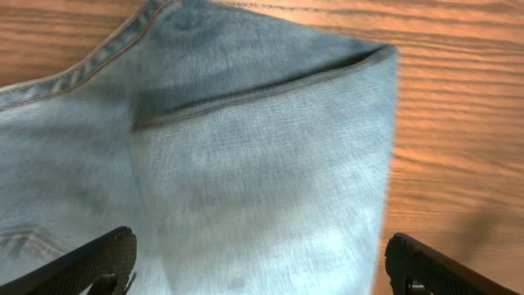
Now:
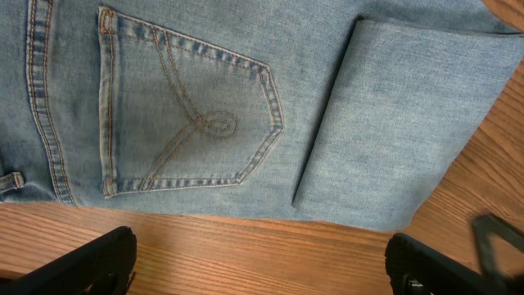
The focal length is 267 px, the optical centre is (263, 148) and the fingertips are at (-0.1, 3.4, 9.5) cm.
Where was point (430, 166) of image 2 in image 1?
[343, 261]
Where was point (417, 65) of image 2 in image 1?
[240, 157]
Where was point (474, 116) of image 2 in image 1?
[370, 179]
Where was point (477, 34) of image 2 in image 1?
[306, 84]
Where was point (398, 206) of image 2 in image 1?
out of view
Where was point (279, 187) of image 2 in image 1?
out of view
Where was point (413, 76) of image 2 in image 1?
[243, 170]
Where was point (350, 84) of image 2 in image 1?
[155, 217]
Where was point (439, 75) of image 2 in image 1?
[280, 156]
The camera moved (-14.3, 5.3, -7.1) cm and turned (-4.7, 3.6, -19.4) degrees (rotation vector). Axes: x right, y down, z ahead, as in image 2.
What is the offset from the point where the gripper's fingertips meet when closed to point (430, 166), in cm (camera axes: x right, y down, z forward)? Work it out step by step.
Match in image 1: (343, 261)
Lens distortion: small
Corrected for the turn = (343, 261) rotated by (4.7, -3.6, 19.4) degrees = (287, 251)
Parallax in x = 287 - 430 = -143 px
Pixels from centre = 287 - 263 = 24 px
Depth = (focal length · move right - pixels from centre · move ahead) / parallax = (267 · (-14.3) - 24 · (-7.1)) / (-143) = (-3818.1 - (-170.4)) / (-143) = -3647.7 / (-143) = 25.5 cm
Right of the camera ≈ 16.1 cm
Down from the camera ≈ 1.8 cm
Offset = (right, down, depth) - fingertips = (16.1, 1.8, 25.5) - (-0.1, 3.4, 9.5) = (16.2, -1.6, 16.0) cm
Is that point where the fingertips would close? no
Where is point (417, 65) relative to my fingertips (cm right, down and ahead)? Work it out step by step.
Match in image 1: (240, 157)
Lens distortion: small
Corrected for the turn = (240, 157) rotated by (4.7, -3.6, 19.4) degrees = (225, 124)
Parallax in x = 225 - 417 = -192 px
Pixels from centre = 225 - 263 = -38 px
Depth = (focal length · move right - pixels from centre · move ahead) / parallax = (267 · (-14.3) - (-38) · (-7.1)) / (-192) = (-3818.1 - 269.8) / (-192) = -4087.9 / (-192) = 21.3 cm
Right of the camera ≈ 12.5 cm
Down from the camera ≈ -6.7 cm
Offset = (right, down, depth) - fingertips = (12.5, -6.7, 21.3) - (-0.1, 3.4, 9.5) = (12.6, -10.1, 11.8) cm
Is that point where the fingertips would close? no
